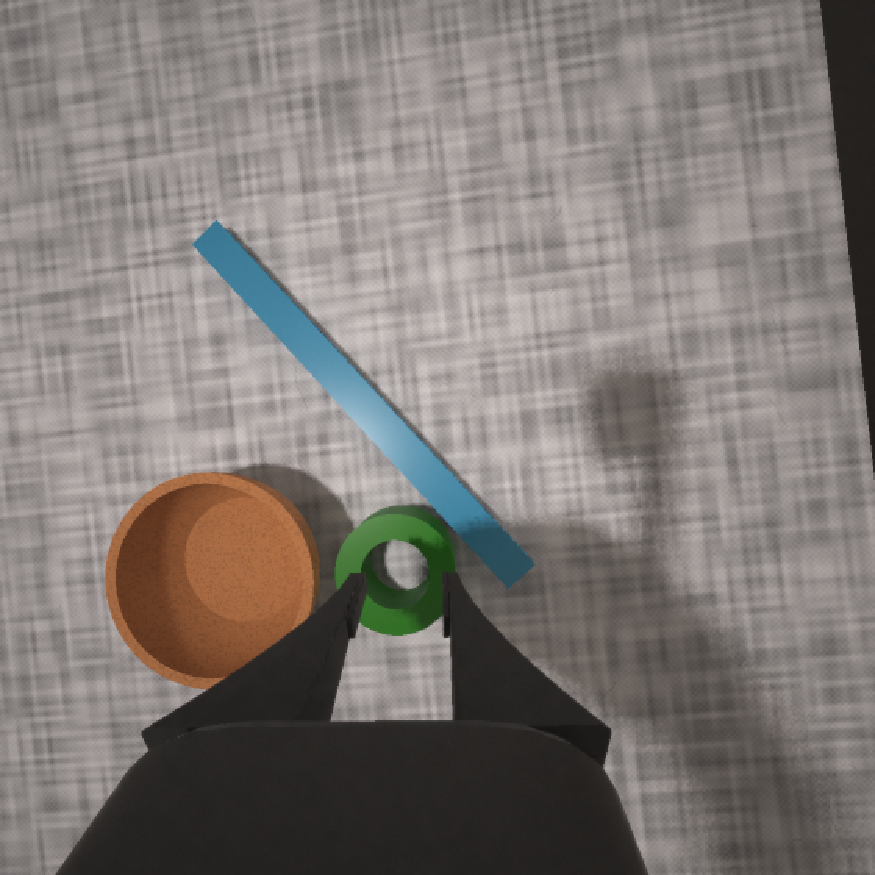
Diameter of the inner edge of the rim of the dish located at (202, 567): 9 centimeters
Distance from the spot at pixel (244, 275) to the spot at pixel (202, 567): 15 centimeters
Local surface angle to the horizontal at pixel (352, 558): 0 degrees
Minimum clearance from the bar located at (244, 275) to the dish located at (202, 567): 5 centimeters
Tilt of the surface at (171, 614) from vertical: 28 degrees
